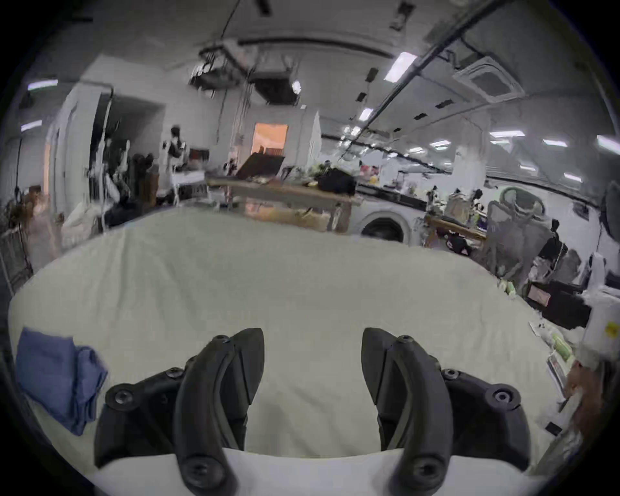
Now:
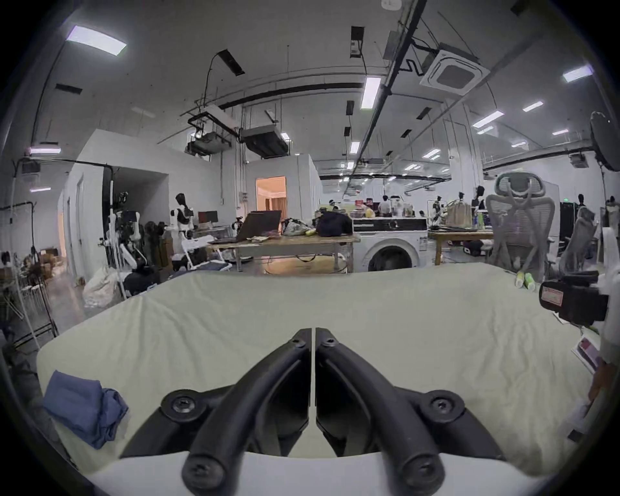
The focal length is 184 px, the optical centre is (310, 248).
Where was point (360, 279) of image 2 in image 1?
[359, 243]
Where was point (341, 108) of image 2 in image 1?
[363, 73]
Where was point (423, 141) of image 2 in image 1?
[435, 129]
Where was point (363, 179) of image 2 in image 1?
[363, 148]
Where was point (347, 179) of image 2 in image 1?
[348, 144]
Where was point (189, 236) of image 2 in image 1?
[178, 171]
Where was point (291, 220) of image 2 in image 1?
[294, 168]
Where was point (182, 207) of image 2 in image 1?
[175, 140]
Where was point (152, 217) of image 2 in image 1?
[141, 149]
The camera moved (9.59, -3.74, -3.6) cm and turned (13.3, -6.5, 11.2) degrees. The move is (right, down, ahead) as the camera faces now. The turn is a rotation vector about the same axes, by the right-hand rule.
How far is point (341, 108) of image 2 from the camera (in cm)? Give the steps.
In image 1: (363, 73)
Lens distortion: too large to triangulate
Depth ≈ 526.3 cm
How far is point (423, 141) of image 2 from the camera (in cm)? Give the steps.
In image 1: (435, 129)
Lens distortion: too large to triangulate
Depth ≈ 577.8 cm
